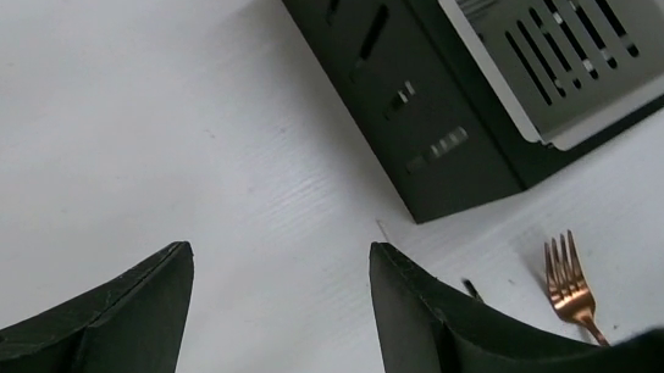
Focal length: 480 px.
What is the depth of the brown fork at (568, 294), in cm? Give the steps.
True span ≈ 2.5 cm
Opposite edges: (551, 300), (588, 287)
Apparent span = √((588 - 551)² + (300 - 287)²) = 39 px
Distance from the camera = focal length × true span / apparent span = 480 × 2.5 / 39 = 30.8 cm
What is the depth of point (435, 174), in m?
0.244
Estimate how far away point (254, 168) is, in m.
0.303
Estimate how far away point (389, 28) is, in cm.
21.0
